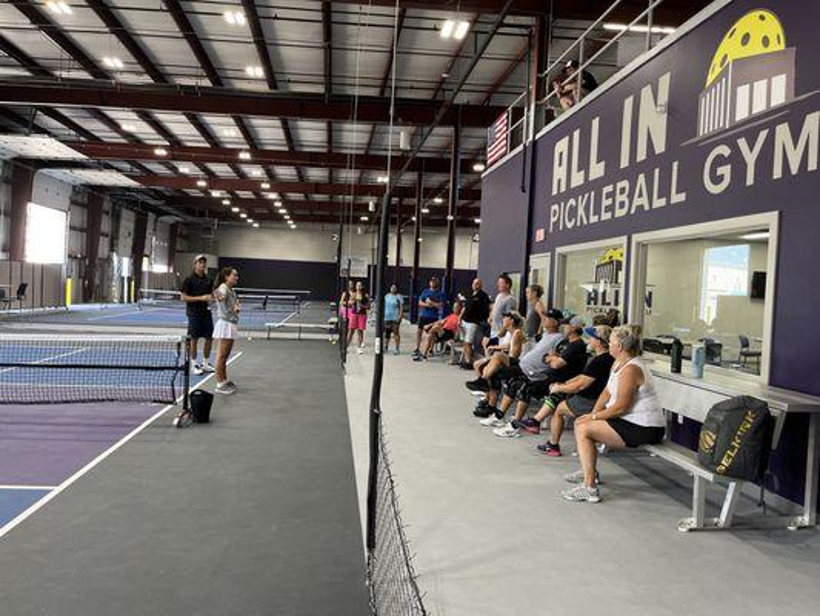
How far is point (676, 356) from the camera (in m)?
5.77
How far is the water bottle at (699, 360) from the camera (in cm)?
546.1
